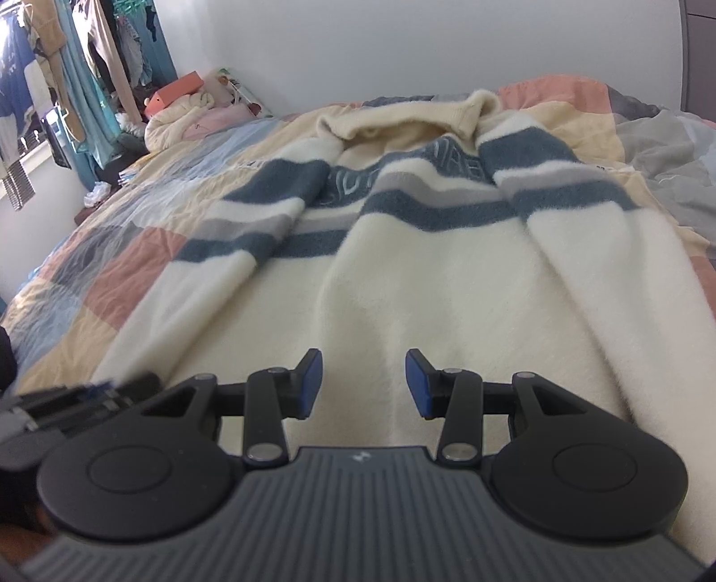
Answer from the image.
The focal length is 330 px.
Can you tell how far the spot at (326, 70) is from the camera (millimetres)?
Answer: It's roughly 1646 mm from the lens.
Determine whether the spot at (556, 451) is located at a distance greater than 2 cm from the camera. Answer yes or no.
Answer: Yes.
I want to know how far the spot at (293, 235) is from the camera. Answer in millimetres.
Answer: It's roughly 327 mm from the lens.
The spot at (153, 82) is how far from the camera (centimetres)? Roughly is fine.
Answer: Approximately 170 cm.
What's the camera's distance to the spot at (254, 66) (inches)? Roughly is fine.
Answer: It's about 68 in away.
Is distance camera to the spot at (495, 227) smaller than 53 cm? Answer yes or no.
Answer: Yes.
